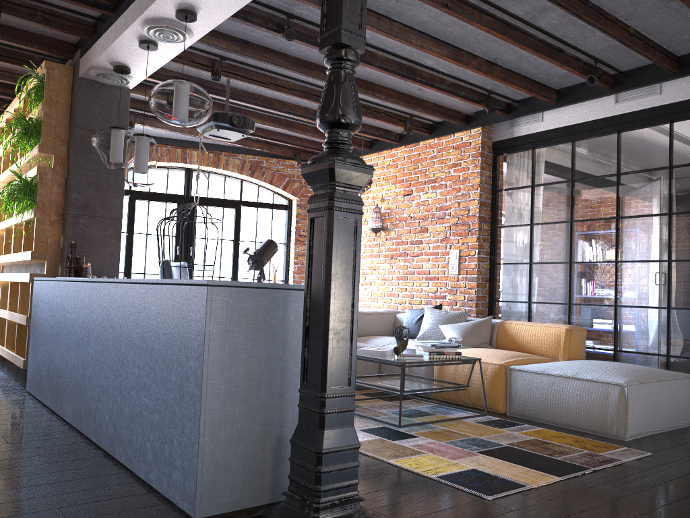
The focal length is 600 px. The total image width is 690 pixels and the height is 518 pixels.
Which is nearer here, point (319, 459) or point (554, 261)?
point (319, 459)

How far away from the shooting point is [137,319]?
2.63 meters

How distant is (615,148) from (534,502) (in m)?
3.70

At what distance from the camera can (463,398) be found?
14.9 ft

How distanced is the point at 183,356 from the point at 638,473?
2.25 metres

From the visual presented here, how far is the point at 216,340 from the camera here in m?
2.12

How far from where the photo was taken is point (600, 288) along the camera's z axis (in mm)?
5175

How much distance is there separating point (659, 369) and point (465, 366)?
1342 mm

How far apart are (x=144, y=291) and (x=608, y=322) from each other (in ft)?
13.2

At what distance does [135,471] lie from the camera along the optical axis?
8.31 ft

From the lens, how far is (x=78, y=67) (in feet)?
15.3

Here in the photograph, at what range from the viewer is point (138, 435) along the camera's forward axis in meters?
2.53

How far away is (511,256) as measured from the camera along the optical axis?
5.93 m

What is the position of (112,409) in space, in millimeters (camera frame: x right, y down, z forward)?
(-1100, 693, 2824)

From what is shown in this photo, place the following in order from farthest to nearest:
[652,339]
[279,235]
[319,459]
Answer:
[279,235]
[652,339]
[319,459]

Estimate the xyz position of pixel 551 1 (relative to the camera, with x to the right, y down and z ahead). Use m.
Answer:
(1.23, -1.56, 3.57)

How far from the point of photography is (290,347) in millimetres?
2309

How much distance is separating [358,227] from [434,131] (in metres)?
4.71

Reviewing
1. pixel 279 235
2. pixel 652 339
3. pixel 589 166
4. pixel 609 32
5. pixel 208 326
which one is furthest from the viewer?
pixel 279 235

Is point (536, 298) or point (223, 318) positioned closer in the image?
point (223, 318)

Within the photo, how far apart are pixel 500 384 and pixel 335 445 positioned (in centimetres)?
260

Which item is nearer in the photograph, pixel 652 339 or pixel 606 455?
pixel 606 455

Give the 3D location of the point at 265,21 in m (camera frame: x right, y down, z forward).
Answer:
(-0.55, -1.66, 4.10)
